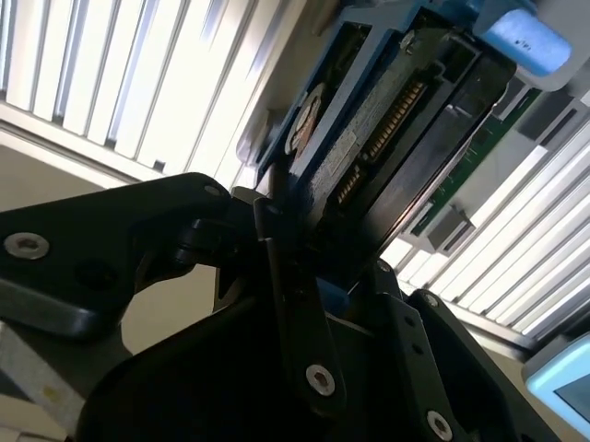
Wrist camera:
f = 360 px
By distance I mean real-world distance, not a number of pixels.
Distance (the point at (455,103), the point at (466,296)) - 0.331 m
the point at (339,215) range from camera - 0.112 m
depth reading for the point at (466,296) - 0.375 m
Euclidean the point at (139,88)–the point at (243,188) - 0.195 m
